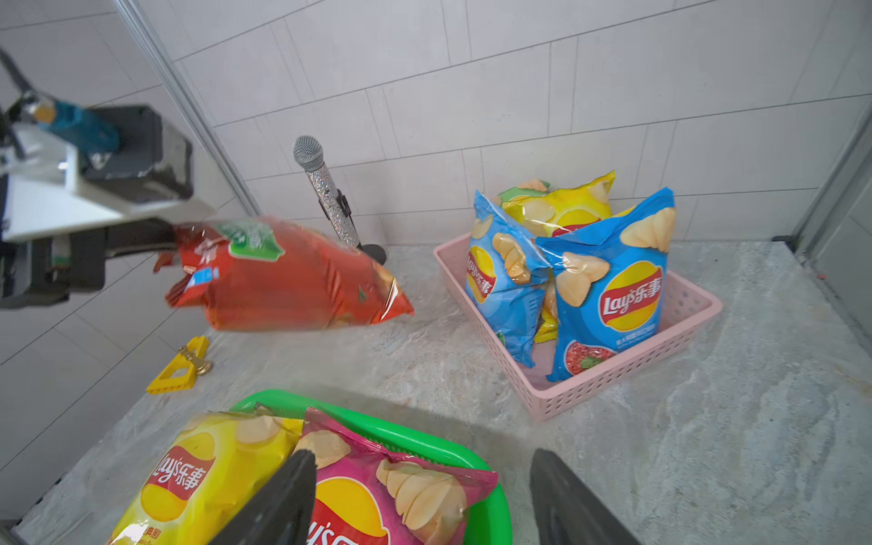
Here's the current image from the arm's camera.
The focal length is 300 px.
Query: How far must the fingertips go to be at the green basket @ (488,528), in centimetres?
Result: 24.3 centimetres
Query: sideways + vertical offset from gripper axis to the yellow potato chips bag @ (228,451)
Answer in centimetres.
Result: 18.6 centimetres left, 16.9 centimetres down
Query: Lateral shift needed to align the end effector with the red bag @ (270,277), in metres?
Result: 0.097 metres left
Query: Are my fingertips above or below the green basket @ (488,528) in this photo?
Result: above
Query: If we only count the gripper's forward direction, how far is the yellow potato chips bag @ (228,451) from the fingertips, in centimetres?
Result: 13.0 centimetres
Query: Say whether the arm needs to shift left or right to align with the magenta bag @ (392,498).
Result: left
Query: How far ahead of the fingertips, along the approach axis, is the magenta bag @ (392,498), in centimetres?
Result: 9.2 centimetres
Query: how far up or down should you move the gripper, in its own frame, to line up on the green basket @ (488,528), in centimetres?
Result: 21.7 centimetres down
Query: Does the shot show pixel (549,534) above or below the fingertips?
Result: below
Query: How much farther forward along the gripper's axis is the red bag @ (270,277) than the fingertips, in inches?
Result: 4.3 inches
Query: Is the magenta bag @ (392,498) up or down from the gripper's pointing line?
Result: down
